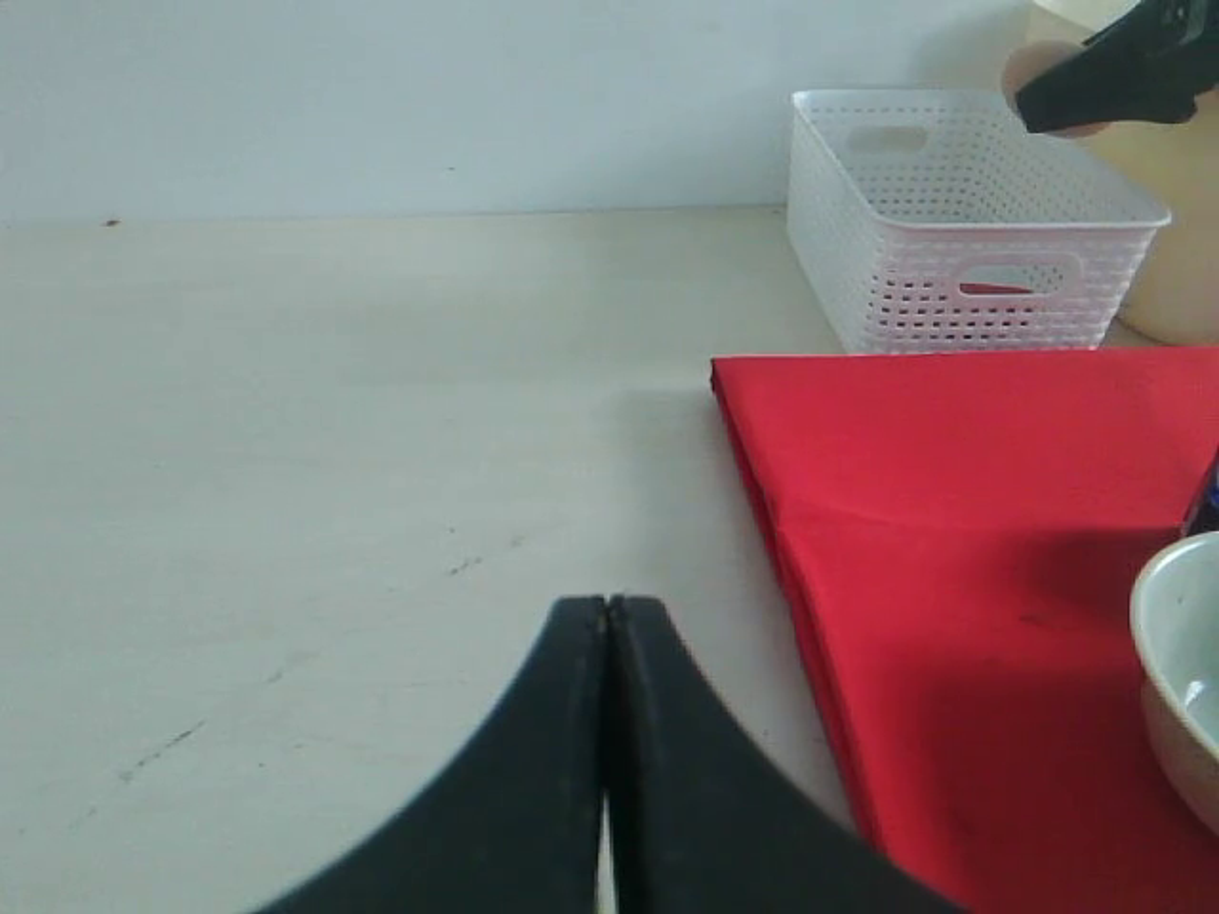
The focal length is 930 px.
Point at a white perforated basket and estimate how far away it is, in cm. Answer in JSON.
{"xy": [949, 229], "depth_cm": 44.3}
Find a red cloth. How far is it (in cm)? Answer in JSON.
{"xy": [962, 509], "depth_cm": 39.3}
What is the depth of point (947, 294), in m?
0.471
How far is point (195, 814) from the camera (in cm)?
29.3
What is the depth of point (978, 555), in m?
0.372
